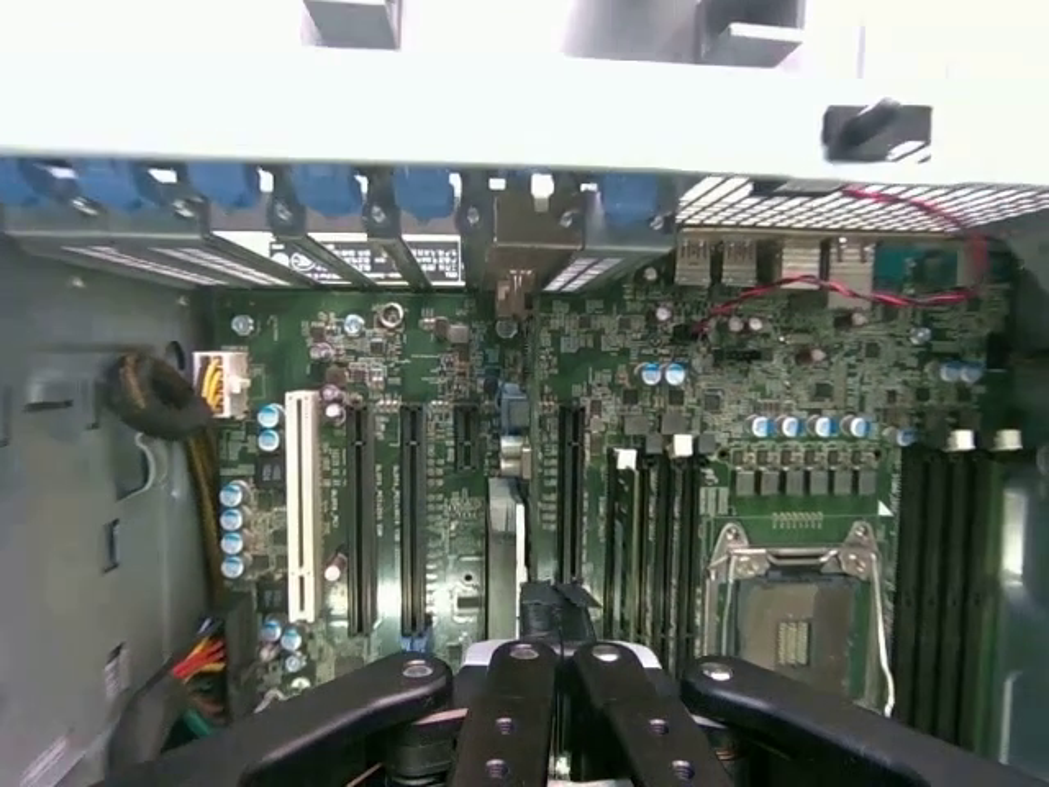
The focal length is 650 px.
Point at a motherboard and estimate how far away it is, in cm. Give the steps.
Location: (431, 451)
Edges: (222, 474), (899, 486)
Size in pixels = sqrt((899 - 222)^2 + (486 - 474)^2) = 677 px
True size: about 27.3 cm
Distance from the camera = focal length * true size / size in pixels = 650 * 27.3 / 677 = 26.2 cm
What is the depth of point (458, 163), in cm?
10.0
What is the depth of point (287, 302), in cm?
24.4
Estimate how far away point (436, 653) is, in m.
0.257
